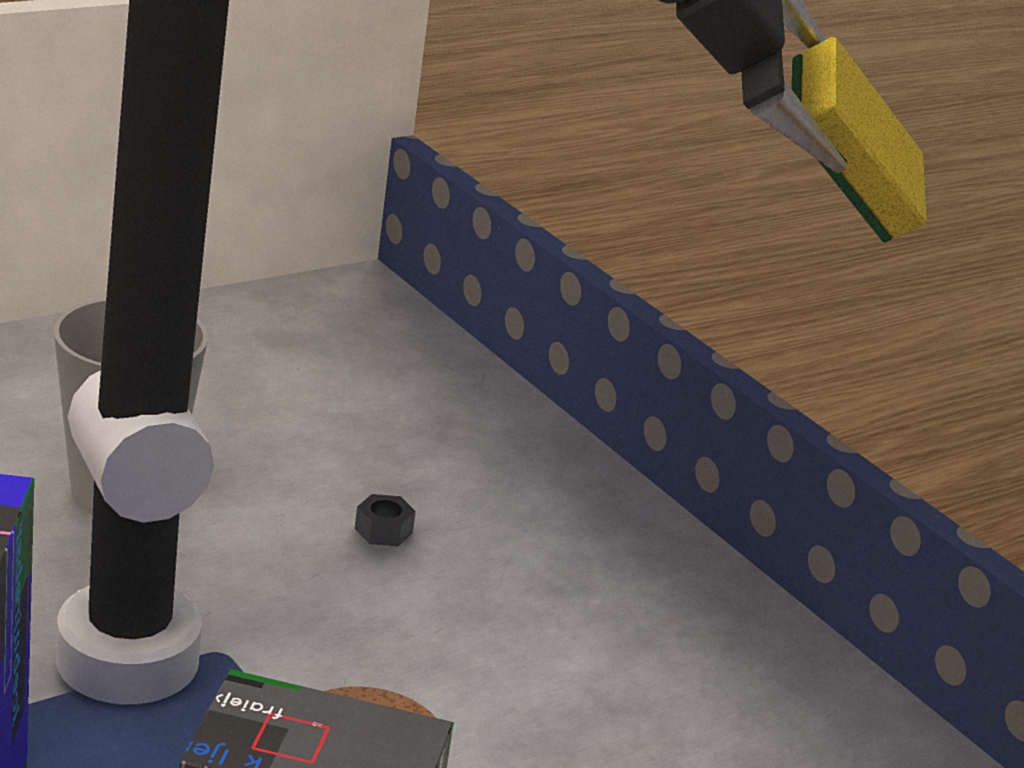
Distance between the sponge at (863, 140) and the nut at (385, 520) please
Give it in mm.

376 millimeters

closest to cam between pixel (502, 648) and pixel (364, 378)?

pixel (502, 648)

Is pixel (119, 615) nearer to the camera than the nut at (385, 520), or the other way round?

pixel (119, 615)

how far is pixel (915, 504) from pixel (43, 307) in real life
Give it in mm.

647 millimeters

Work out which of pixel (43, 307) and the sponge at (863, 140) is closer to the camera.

the sponge at (863, 140)

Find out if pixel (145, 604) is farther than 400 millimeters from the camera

yes

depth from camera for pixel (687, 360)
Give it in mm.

1308 millimeters

